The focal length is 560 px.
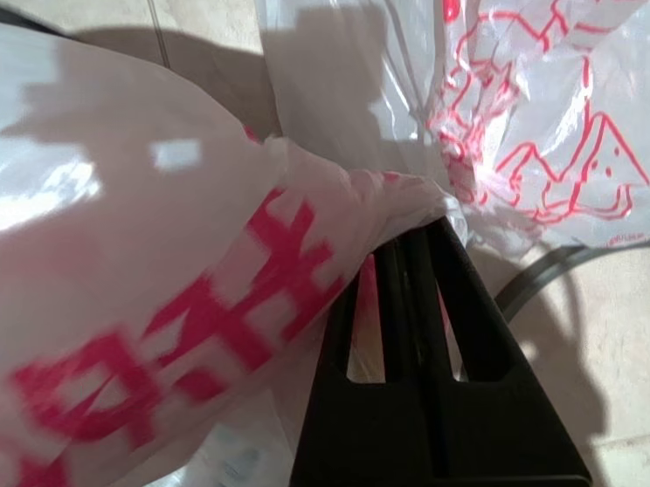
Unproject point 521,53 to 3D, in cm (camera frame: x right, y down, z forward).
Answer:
(7.5, -7.3, 21.1)

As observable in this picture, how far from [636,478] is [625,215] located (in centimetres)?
23.7

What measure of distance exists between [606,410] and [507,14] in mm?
328

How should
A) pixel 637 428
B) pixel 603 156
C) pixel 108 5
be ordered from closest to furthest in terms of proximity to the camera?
pixel 603 156, pixel 108 5, pixel 637 428

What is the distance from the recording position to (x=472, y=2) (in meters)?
0.21

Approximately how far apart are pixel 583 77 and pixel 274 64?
0.18m

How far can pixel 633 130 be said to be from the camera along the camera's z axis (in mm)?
283

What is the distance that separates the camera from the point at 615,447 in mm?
418

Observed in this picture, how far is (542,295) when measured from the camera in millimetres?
392

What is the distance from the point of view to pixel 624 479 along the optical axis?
0.42 m

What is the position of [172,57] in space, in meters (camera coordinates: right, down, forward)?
(-0.097, -0.118, 0.360)

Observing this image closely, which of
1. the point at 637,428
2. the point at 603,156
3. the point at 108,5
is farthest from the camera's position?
the point at 637,428

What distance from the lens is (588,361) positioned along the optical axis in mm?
403

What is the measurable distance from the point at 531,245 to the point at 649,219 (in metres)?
0.07

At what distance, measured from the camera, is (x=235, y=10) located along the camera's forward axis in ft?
1.16

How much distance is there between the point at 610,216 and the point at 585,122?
0.07 m

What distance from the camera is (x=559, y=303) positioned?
1.289ft

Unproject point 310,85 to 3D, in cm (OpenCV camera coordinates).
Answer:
(-0.9, -9.6, 34.3)

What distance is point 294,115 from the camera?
361mm

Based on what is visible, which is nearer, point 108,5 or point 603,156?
point 603,156

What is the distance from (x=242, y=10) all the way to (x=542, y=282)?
0.27 meters

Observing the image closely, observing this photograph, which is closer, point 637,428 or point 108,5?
point 108,5
